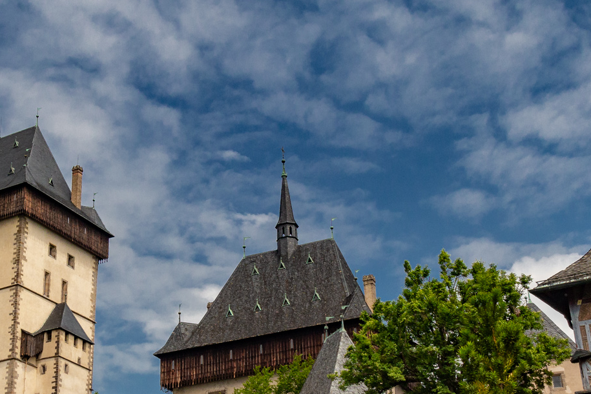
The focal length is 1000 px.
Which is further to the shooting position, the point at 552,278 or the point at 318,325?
the point at 318,325

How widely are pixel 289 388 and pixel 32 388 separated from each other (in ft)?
47.8

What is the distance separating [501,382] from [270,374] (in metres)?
24.7

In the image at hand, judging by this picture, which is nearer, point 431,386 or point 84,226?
point 431,386

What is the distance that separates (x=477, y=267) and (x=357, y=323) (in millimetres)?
14097

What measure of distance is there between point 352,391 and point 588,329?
1015 cm

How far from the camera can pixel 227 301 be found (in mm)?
43806

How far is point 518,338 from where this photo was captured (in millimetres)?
13473

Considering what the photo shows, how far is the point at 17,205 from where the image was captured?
152 feet

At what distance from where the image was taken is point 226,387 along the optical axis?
40.6 meters

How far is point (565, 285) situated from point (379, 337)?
19.5ft

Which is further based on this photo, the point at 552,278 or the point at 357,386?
the point at 357,386

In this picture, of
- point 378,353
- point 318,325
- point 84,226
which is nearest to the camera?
point 378,353

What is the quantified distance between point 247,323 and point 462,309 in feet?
61.8

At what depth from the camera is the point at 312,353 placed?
39.4m

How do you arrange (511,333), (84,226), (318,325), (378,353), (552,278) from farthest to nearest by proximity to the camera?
(84,226)
(318,325)
(378,353)
(552,278)
(511,333)

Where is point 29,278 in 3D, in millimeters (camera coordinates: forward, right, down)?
(45481, -12237, 3764)

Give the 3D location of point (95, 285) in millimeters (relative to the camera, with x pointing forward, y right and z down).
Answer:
(50208, -10134, 4503)

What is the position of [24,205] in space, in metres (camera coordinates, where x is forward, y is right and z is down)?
(46.11, -12.59, 0.38)

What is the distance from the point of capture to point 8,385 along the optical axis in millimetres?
42174

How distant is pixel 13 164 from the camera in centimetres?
4947

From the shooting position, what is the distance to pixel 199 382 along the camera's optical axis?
41.3 meters

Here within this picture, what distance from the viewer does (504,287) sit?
24.4 m
